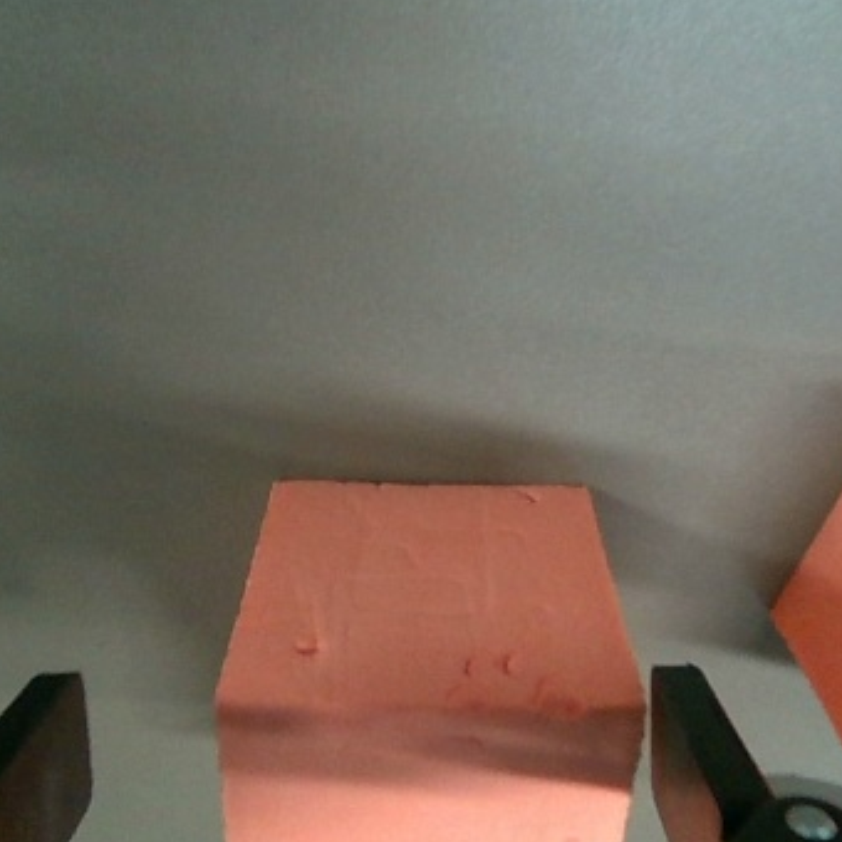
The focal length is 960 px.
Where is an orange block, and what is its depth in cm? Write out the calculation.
Location: (422, 692)
Edges: (216, 703), (642, 703)
Apparent span = 642 - 216 = 426 px
Physical span ≈ 6.1 cm
Distance = focal length · physical span / apparent span = 960 · 6.1 / 426 = 13.7 cm
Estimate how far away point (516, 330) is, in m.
0.175
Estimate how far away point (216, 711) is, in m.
0.135
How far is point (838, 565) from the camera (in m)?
0.183
